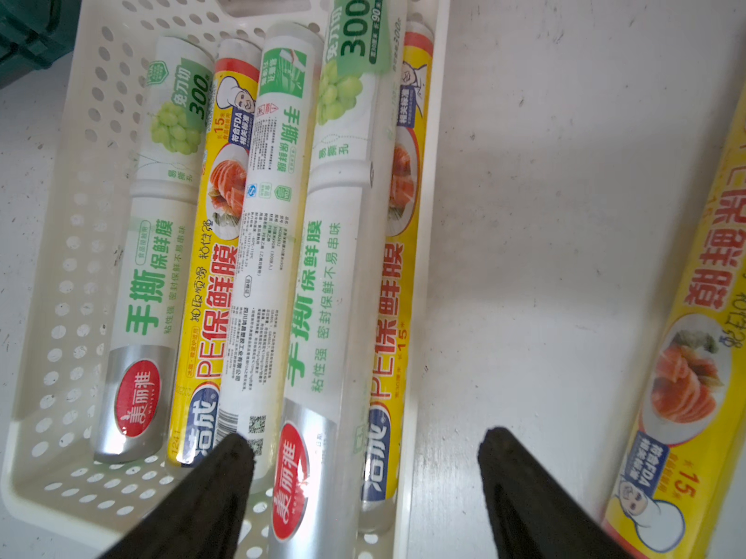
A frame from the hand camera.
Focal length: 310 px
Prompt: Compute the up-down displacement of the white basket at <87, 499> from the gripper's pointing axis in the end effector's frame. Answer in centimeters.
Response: down 12.5 cm

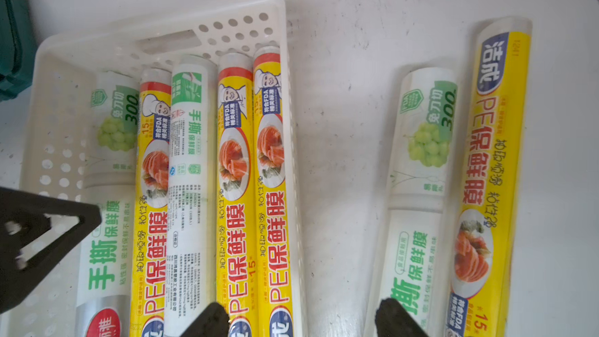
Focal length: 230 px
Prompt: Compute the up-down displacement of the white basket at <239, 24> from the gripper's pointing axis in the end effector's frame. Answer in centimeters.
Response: up 11.9 cm

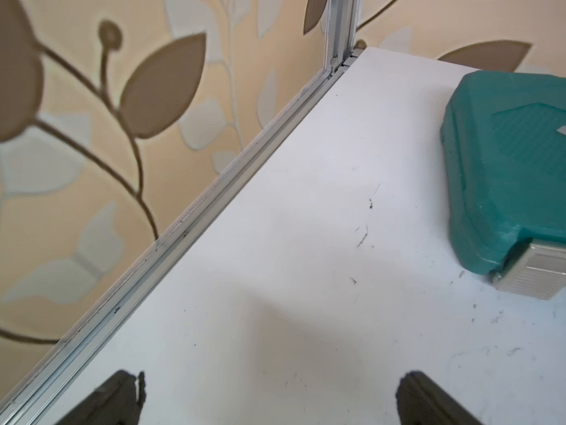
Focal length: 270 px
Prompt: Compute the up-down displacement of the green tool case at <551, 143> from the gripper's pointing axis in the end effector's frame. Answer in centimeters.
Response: up 5.0 cm

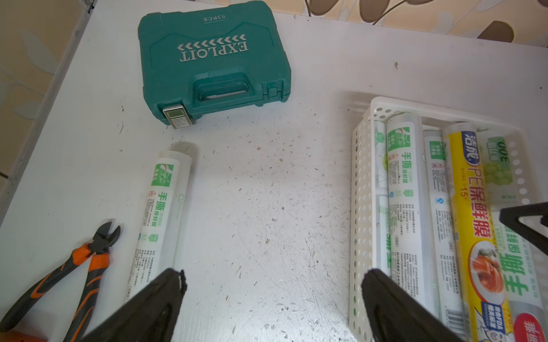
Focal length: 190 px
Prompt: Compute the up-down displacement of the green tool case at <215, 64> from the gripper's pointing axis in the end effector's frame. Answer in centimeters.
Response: up 9.1 cm

